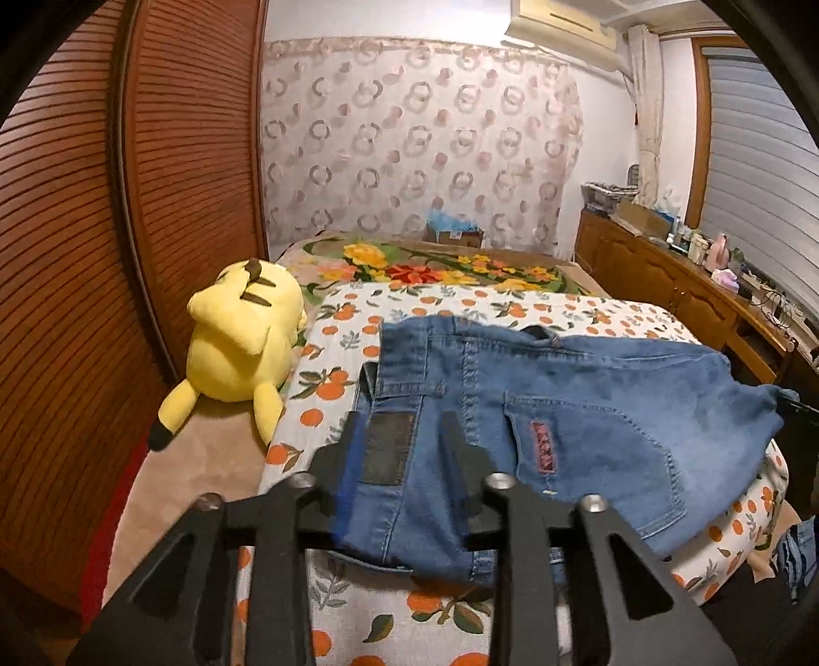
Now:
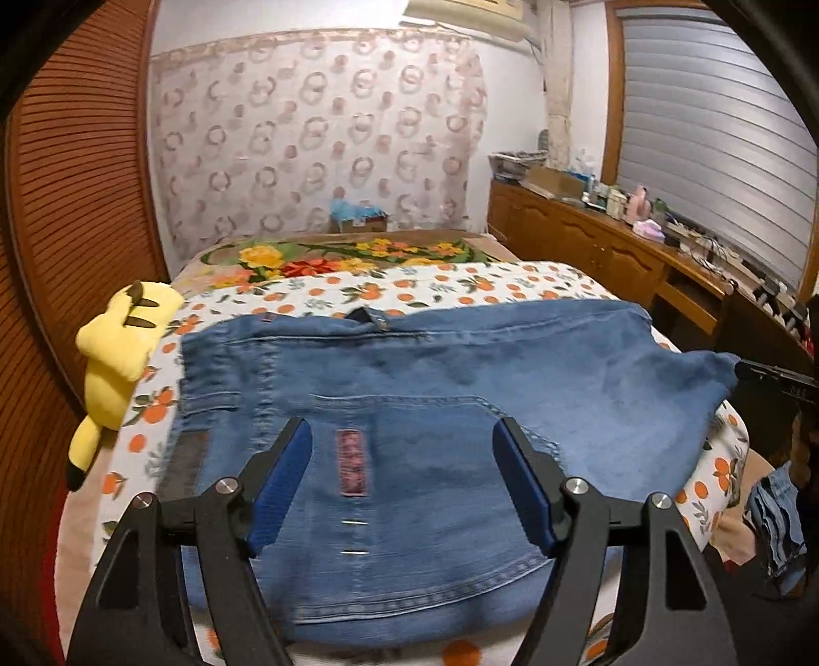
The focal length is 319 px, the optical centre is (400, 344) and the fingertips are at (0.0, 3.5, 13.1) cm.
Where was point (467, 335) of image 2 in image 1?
[608, 360]
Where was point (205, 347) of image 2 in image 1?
[405, 338]
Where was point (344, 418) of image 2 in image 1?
[530, 413]
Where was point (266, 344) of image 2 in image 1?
[467, 343]
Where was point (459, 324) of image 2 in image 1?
[601, 350]
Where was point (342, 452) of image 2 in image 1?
[537, 438]
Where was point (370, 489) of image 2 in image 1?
[558, 468]
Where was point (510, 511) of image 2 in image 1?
[647, 489]
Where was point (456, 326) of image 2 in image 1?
[600, 351]
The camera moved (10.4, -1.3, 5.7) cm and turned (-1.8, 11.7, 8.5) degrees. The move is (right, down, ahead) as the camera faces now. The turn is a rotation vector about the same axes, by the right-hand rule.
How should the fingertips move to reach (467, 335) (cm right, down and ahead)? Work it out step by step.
Match in image 1: (608, 360)
Lens distortion: too large to triangulate
Estimated depth ~ 27.5 cm
Right of the camera = (x - centre x) * depth / focal length = (467 - 400) * 27.5 / 319 = 5.8 cm
Down from the camera = (y - centre y) * depth / focal length = (335 - 344) * 27.5 / 319 = -0.8 cm
Offset = (right, down, depth) - fingertips = (5.8, -0.8, 27.5) - (0.0, 3.5, 13.1) = (5.8, -4.3, 14.4) cm
Between the fingers? no
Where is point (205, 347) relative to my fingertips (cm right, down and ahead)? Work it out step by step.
Match in image 1: (405, 338)
Lens distortion: too large to triangulate
Estimated depth ~ 22.5 cm
Right of the camera ~ -16.0 cm
Down from the camera ~ 0.3 cm
Offset = (right, down, depth) - fingertips = (-16.0, 0.3, 22.5) - (0.0, 3.5, 13.1) = (-16.0, -3.2, 9.4) cm
Between the fingers? no
